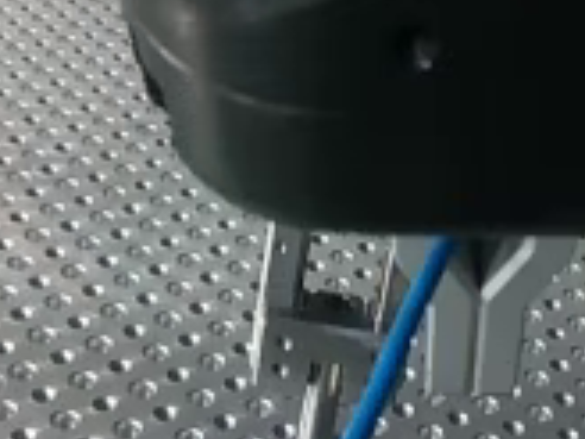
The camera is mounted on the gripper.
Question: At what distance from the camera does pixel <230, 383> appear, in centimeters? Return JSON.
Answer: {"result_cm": 38.1}

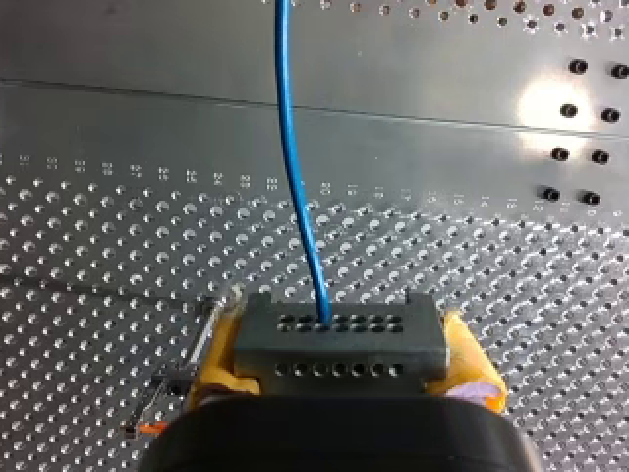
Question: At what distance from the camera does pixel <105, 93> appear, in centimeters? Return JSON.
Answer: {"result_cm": 42.5}

